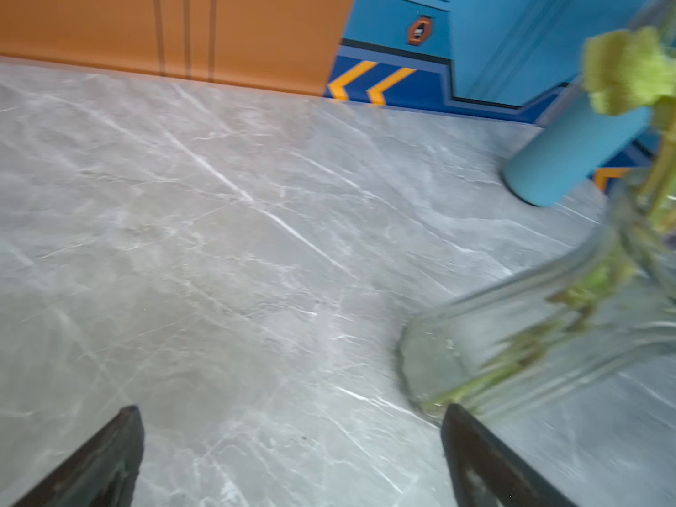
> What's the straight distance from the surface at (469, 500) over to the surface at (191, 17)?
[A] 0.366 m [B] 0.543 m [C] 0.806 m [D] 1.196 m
[B] 0.543 m
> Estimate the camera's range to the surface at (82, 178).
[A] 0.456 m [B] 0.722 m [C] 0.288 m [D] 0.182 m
[C] 0.288 m
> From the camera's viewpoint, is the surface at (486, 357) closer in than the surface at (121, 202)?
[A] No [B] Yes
[B] Yes
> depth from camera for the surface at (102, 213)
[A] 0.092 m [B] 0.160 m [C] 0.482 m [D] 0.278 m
[D] 0.278 m
